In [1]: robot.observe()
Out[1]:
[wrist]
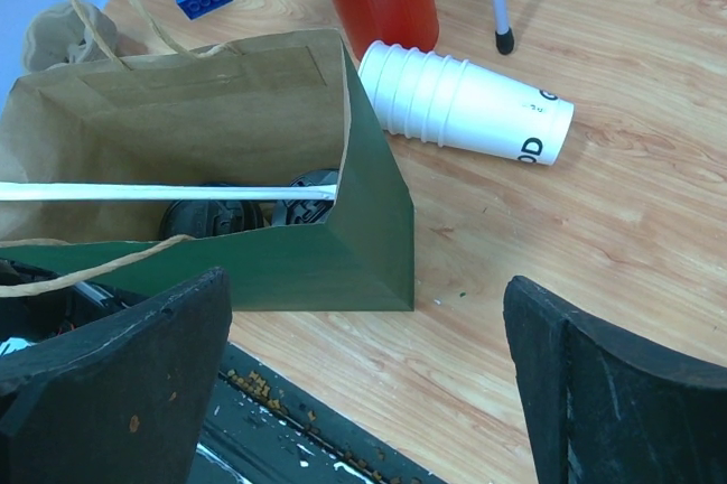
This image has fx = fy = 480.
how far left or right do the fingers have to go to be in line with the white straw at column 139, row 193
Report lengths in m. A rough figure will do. 0.15m left
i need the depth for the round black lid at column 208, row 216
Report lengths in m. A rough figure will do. 0.40m
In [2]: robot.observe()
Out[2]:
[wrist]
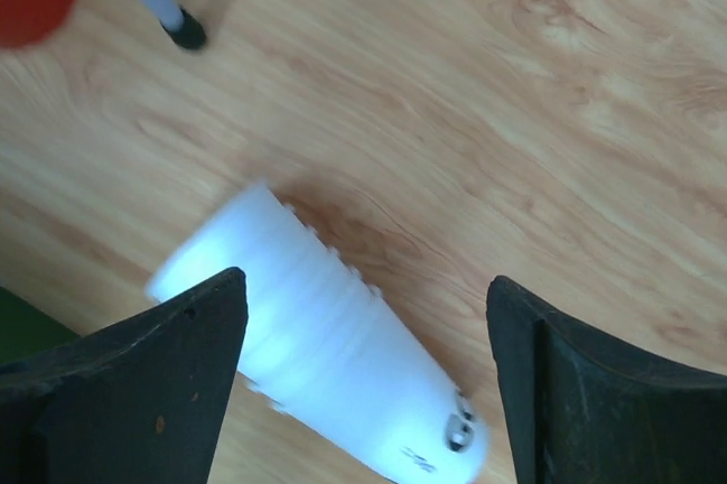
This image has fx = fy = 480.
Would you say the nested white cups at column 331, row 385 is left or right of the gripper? left
